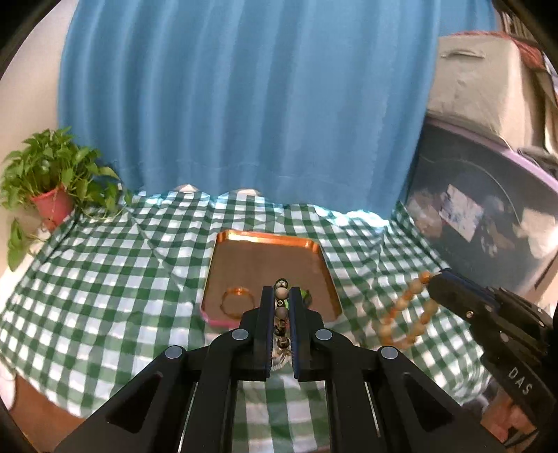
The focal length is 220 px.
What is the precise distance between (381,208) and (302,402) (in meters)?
0.665

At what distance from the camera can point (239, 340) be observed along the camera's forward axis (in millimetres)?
80

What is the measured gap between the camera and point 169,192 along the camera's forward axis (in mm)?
650

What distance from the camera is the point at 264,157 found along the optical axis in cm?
62.4

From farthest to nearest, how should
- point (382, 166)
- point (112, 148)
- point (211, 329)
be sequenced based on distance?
point (382, 166) → point (112, 148) → point (211, 329)

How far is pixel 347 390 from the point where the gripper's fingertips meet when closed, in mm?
82

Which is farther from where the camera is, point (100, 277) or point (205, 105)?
point (205, 105)

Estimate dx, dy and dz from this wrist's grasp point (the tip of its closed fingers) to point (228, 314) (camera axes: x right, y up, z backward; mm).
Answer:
(-87, -101, -214)

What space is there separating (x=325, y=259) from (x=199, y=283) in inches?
11.68

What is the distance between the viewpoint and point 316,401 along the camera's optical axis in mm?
238

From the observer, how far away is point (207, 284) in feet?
1.257

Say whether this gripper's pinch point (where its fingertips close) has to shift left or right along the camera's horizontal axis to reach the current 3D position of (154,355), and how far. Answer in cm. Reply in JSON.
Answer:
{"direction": "left", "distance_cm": 18.9}

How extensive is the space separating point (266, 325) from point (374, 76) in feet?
2.148

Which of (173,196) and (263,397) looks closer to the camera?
(263,397)

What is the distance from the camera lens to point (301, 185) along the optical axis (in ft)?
2.083

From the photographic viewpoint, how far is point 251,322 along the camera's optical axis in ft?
0.310

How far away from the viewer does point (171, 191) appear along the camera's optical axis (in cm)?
65.9

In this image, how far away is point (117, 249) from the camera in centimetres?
40.1

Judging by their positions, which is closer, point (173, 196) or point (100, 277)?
point (100, 277)

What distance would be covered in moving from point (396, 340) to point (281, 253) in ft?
1.062

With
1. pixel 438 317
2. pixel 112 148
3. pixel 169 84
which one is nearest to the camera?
pixel 438 317

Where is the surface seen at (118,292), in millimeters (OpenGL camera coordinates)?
(-311, -110, -316)

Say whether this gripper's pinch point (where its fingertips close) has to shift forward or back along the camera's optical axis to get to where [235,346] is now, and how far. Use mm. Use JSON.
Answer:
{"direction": "back", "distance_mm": 55}

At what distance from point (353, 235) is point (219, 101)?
54.8 cm

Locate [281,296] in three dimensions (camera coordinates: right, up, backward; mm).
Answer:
(1, -36, -123)

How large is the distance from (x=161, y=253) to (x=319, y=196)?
484 mm

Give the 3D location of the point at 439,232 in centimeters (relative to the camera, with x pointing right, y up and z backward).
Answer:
(52.4, 0.9, -56.1)
